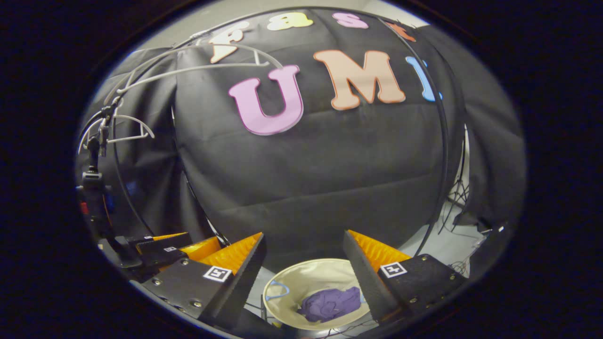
Which is closest to the camera between pixel 390,100 and pixel 213,202?
=> pixel 390,100
What's the depth of pixel 324,107 in this frame (centimeters)? A rough figure will do.
=> 50cm
the depth at pixel 312,243 (centimeters)? A rough figure will do.
=> 64cm
20cm: is pixel 330,63 farther than that from the camera? (yes/no)
=> yes
How far is pixel 312,243 to pixel 390,100 (centimeters)? A rough figure will do.
=> 79cm
How far away from the viewer does pixel 370,222 sit (centimeters)? A rough figure will do.
=> 62cm
I'd like the distance from the camera to pixel 378,249. Measure in centimeters. A rough figure will do.
=> 10cm
